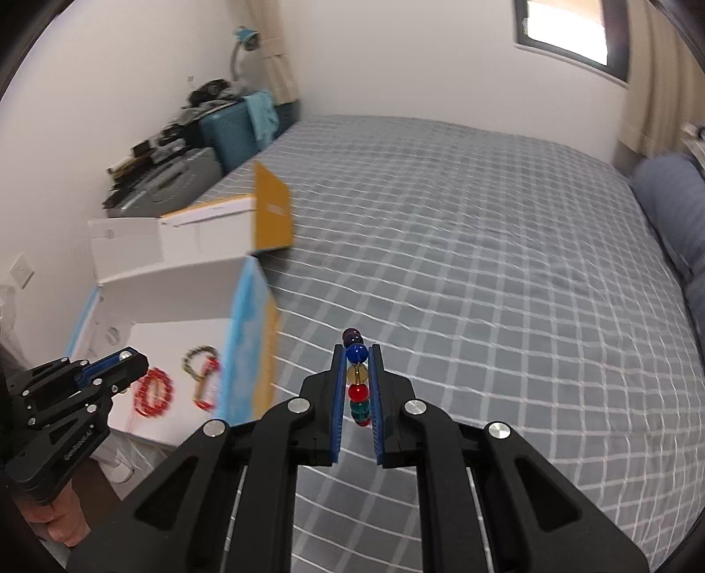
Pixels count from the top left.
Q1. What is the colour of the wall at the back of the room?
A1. The wall at the back of the room is white.

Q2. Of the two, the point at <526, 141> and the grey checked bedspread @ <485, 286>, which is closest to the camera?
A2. The grey checked bedspread @ <485, 286>

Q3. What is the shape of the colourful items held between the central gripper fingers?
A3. Round beads

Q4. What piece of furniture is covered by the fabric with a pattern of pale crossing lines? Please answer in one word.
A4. Bed

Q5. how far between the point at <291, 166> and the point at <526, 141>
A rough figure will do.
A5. 864 mm

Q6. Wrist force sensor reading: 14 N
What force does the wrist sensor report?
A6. 14 N

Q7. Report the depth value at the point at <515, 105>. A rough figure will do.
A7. 731 mm

